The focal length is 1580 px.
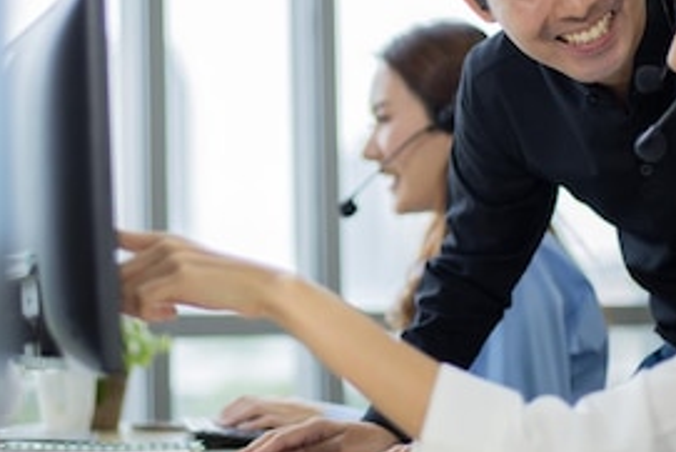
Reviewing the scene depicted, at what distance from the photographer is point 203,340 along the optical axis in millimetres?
3499

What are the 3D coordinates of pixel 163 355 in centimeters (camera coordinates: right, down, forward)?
(-38, 28, 344)

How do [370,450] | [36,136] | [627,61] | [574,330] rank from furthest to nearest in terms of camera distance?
[574,330], [627,61], [370,450], [36,136]

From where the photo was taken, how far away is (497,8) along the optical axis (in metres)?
2.01

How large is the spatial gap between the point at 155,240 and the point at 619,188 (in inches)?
37.5

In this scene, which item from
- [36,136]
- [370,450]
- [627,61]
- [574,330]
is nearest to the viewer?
[36,136]

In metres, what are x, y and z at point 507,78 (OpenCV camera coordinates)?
(0.24, -0.20, 2.19)

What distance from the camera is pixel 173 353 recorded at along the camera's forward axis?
3469mm

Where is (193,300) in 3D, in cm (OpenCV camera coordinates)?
(-12, 6, 129)

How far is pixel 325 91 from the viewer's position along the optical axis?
359cm

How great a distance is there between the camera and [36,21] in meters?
1.34

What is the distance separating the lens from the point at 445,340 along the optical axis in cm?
211

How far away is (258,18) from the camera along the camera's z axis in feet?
11.8

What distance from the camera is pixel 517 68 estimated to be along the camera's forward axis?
7.18 feet

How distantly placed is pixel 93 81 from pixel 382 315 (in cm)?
256

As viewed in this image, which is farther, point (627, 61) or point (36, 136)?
point (627, 61)

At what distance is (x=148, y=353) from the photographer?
2616 mm

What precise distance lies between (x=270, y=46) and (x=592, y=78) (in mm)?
1685

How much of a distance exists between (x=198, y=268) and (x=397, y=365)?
0.20 metres

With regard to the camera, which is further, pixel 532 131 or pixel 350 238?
pixel 350 238

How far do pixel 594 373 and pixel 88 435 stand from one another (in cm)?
90

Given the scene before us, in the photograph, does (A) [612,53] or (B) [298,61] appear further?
(B) [298,61]

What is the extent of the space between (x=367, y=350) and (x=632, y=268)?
1.05 meters
